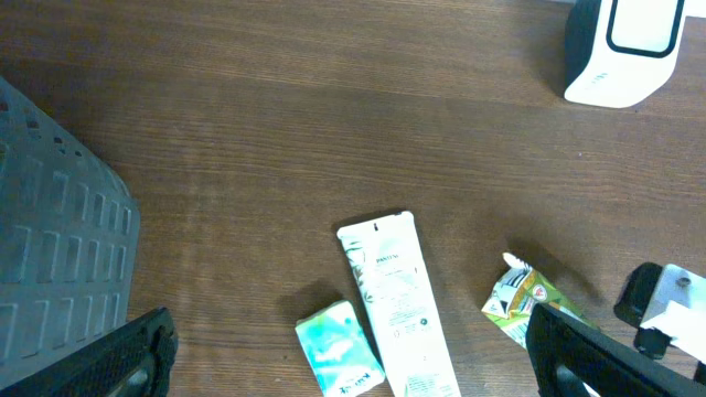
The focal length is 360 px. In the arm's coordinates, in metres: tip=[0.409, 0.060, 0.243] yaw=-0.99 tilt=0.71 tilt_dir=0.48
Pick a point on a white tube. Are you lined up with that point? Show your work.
White tube: at (381, 242)
Where the gripper would land, going straight down: (332, 302)
Offset right in the picture ≈ 0.044 m
Offset up in the picture ≈ 0.054 m
Picture right, in the arm's axes = (cos(yaw), sin(yaw)) = (cos(-0.99), sin(-0.99)) = (0.549, -0.836)
Picture up, in the arm's axes = (-sin(yaw), cos(yaw)) = (0.836, 0.549)
Move = offset right * picture right + offset up * picture up = 0.044 * (0.549, -0.836) + 0.054 * (0.836, 0.549) = (0.069, -0.007) m
Goal = tip + move = (0.409, 0.060) + (0.069, -0.007) = (0.478, 0.053) m
Distance to move = sqrt(0.069^2 + (-0.007)^2) = 0.069 m
Lined up (within 0.02 m)? 0.069 >= 0.02, so no
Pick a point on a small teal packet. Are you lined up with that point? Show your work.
Small teal packet: at (344, 363)
Where the gripper would land, going straight down: (332, 302)
Offset right in the picture ≈ 0.010 m
Offset up in the picture ≈ -0.050 m
Picture right, in the arm's axes = (cos(yaw), sin(yaw)) = (cos(-0.99), sin(-0.99)) = (0.549, -0.836)
Picture up, in the arm's axes = (-sin(yaw), cos(yaw)) = (0.836, 0.549)
Move = offset right * picture right + offset up * picture up = 0.010 * (0.549, -0.836) + (-0.050) * (0.836, 0.549) = (-0.036, -0.036) m
Goal = tip + move = (0.409, 0.060) + (-0.036, -0.036) = (0.373, 0.024) m
Distance to move = sqrt((-0.036)^2 + (-0.036)^2) = 0.051 m
Lined up (within 0.02 m)? 0.051 >= 0.02, so no
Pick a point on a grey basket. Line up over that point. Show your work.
Grey basket: at (70, 215)
Where the gripper would land, going straight down: (332, 302)
Offset right in the picture ≈ -0.162 m
Offset up in the picture ≈ 0.052 m
Picture right, in the arm's axes = (cos(yaw), sin(yaw)) = (cos(-0.99), sin(-0.99)) = (0.549, -0.836)
Picture up, in the arm's axes = (-sin(yaw), cos(yaw)) = (0.836, 0.549)
Move = offset right * picture right + offset up * picture up = -0.162 * (0.549, -0.836) + 0.052 * (0.836, 0.549) = (-0.045, 0.164) m
Goal = tip + move = (0.409, 0.060) + (-0.045, 0.164) = (0.364, 0.224) m
Distance to move = sqrt((-0.045)^2 + 0.164^2) = 0.170 m
Lined up to begin with (within 0.02 m)? 0.170 >= 0.02, so no
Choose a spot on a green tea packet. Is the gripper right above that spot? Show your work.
Green tea packet: at (523, 288)
Where the gripper would land, going straight down: (332, 302)
Offset right in the picture ≈ 0.178 m
Offset up in the picture ≈ 0.012 m
Picture right, in the arm's axes = (cos(yaw), sin(yaw)) = (cos(-0.99), sin(-0.99)) = (0.549, -0.836)
Picture up, in the arm's axes = (-sin(yaw), cos(yaw)) = (0.836, 0.549)
Move = offset right * picture right + offset up * picture up = 0.178 * (0.549, -0.836) + 0.012 * (0.836, 0.549) = (0.108, -0.142) m
Goal = tip + move = (0.409, 0.060) + (0.108, -0.142) = (0.517, -0.082) m
Distance to move = sqrt(0.108^2 + (-0.142)^2) = 0.178 m
Lined up (within 0.02 m)? 0.178 >= 0.02, so no
